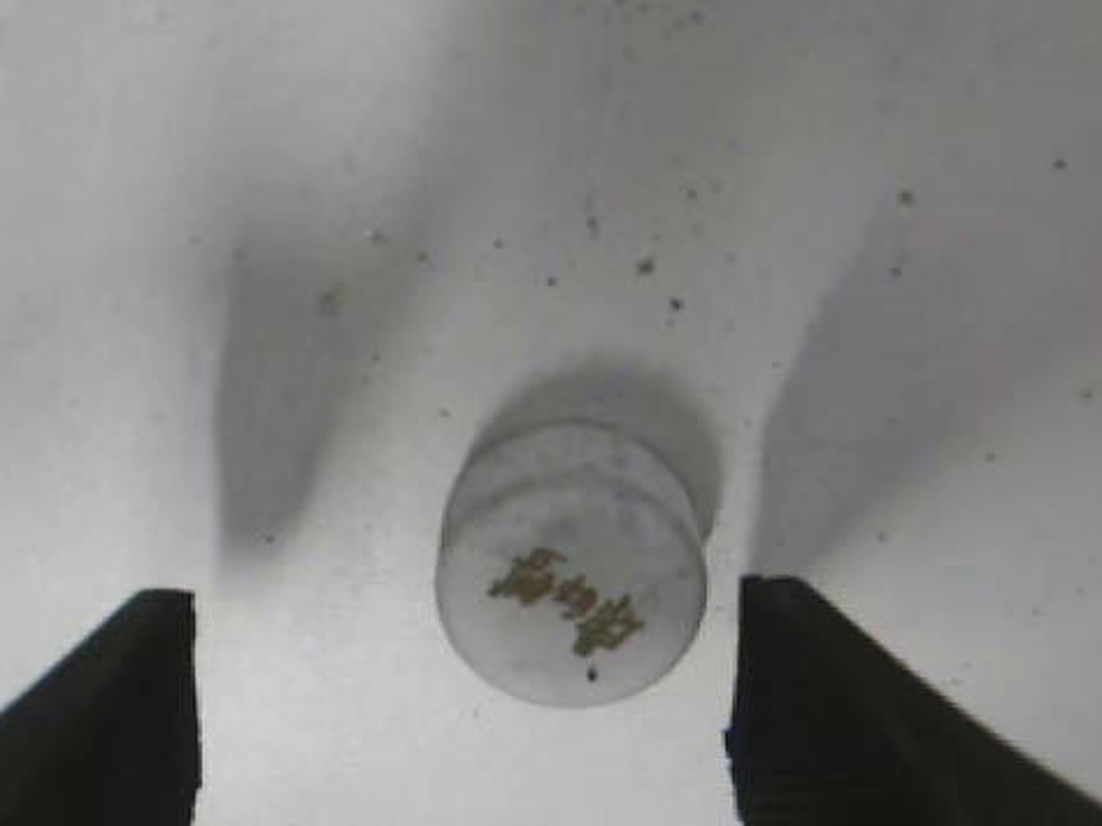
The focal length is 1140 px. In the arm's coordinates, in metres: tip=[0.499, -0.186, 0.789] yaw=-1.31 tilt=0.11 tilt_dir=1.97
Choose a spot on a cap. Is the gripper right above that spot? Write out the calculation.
Cap: at (568, 566)
Where the gripper would land: (469, 669)
Gap right in the picture ≈ 0.010 m
Gap up in the picture ≈ 0.015 m
Picture right, in the arm's axes = (cos(yaw), sin(yaw)) = (cos(-1.31), sin(-1.31)) = (0.258, -0.966)
Picture up, in the arm's axes = (-sin(yaw), cos(yaw)) = (0.966, 0.258)
Move = gap right * picture right + gap up * picture up = 0.010 * (0.258, -0.966) + 0.015 * (0.966, 0.258) = (0.017, -0.006) m
Goal = tip + move = (0.499, -0.186) + (0.017, -0.006) = (0.516, -0.192) m
Length of the move = sqrt(0.017^2 + (-0.006)^2) = 0.018 m
Lined up (within 0.02 m)? 0.018 < 0.02, so yes
